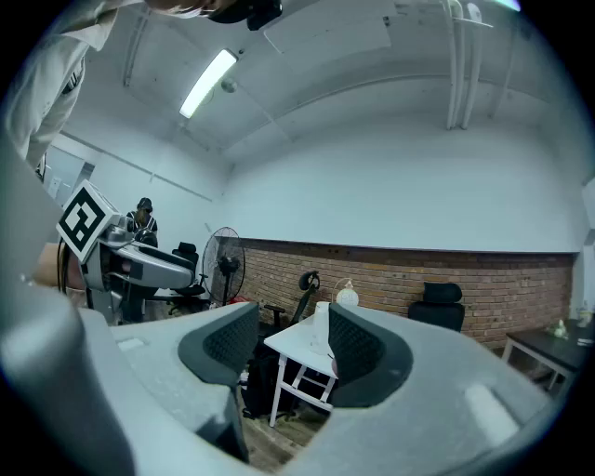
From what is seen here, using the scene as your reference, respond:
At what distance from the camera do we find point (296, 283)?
61.62 inches

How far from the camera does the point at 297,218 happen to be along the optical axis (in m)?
1.619

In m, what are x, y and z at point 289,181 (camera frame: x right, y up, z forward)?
(-0.071, 0.718, 1.837)

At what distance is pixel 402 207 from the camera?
1042 millimetres

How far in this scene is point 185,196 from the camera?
2217 mm

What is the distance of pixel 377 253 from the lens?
3.903 feet

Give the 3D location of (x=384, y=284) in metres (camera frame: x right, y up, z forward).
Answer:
(0.789, -0.441, 1.089)

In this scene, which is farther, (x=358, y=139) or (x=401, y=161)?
(x=358, y=139)

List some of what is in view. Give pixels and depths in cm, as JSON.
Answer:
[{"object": "tall pale cylinder", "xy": [322, 323], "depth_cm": 59.9}]

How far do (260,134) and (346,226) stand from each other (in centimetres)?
212.1

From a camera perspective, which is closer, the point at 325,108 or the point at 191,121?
the point at 325,108

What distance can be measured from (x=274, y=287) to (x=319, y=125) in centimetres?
233.6

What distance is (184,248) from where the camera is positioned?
215.0cm

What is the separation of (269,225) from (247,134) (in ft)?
5.533

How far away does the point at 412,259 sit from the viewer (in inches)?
39.73

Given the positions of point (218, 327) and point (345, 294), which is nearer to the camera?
point (218, 327)

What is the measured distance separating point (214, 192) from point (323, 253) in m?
2.602

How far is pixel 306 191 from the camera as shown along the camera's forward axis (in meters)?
1.639
